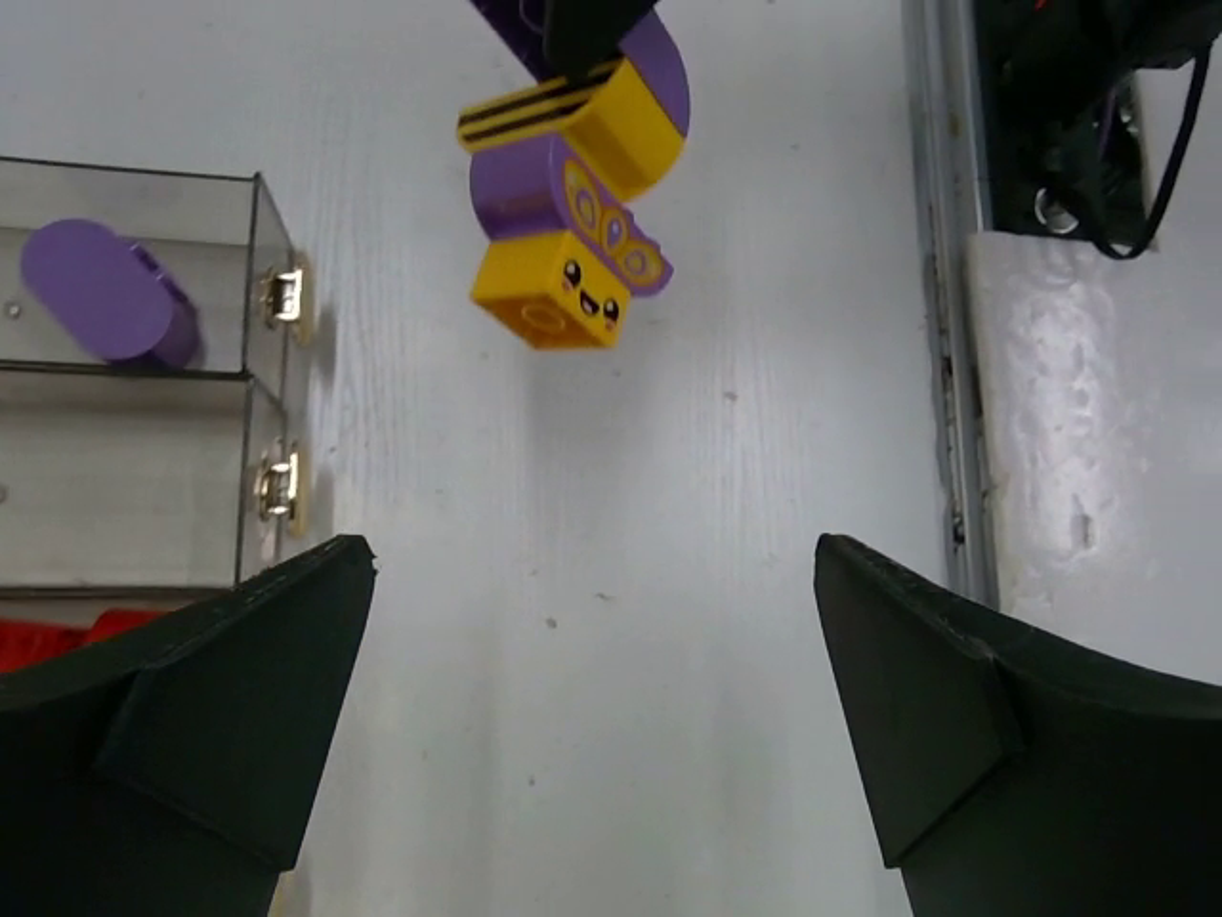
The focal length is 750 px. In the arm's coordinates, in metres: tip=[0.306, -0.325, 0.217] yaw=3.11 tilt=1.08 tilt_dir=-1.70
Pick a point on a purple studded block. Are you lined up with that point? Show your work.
Purple studded block: pixel (111, 297)
Spot straight below the gripper: (519, 583)
Offset right in the image: about -0.167 m
Offset up in the image: about 0.110 m
Image right, in the arm's axes = (cos(yaw), sin(yaw)) = (cos(3.11), sin(3.11)) = (-1.000, 0.032)
Image up, in the arm's axes = (-sin(yaw), cos(yaw)) = (-0.032, -1.000)
Move = offset right * image right + offset up * image up = -0.167 * (-1.000, 0.032) + 0.110 * (-0.032, -1.000) = (0.163, -0.115) m
Target = tip + move = (0.306, -0.325) + (0.163, -0.115) = (0.469, -0.440) m
Length of the move = sqrt(0.163^2 + (-0.115)^2) = 0.199 m
Lined up (within 0.02 m)? 0.199 >= 0.02, so no
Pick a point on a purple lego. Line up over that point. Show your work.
Purple lego: pixel (531, 186)
Spot straight below the gripper: (519, 583)
Offset right in the image: about -0.010 m
Offset up in the image: about 0.099 m
Image right, in the arm's axes = (cos(yaw), sin(yaw)) = (cos(3.11), sin(3.11)) = (-1.000, 0.032)
Image up, in the arm's axes = (-sin(yaw), cos(yaw)) = (-0.032, -1.000)
Move = offset right * image right + offset up * image up = -0.010 * (-1.000, 0.032) + 0.099 * (-0.032, -1.000) = (0.007, -0.099) m
Target = tip + move = (0.306, -0.325) + (0.007, -0.099) = (0.313, -0.424) m
Length of the move = sqrt(0.007^2 + (-0.099)^2) = 0.099 m
Already lined up (within 0.02 m)? 0.099 >= 0.02, so no
